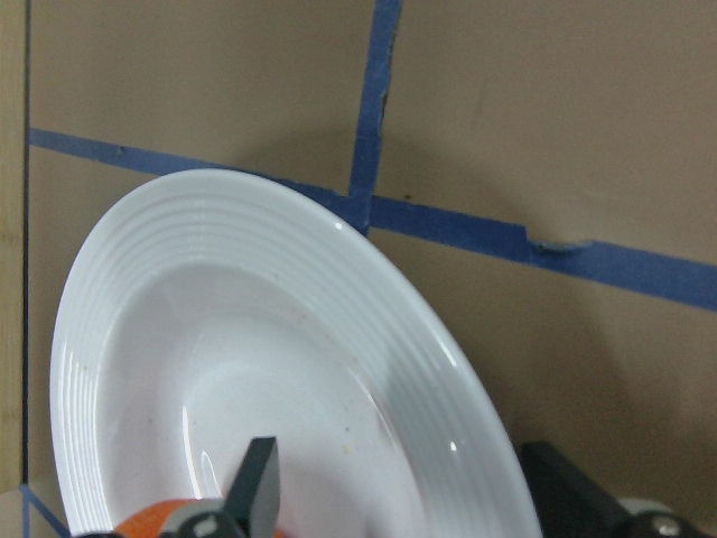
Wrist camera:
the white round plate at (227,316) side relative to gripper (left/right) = left
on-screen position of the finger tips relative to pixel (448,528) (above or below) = above
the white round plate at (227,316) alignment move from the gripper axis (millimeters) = left 59 / up 40
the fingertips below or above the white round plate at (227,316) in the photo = below
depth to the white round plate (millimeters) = 184
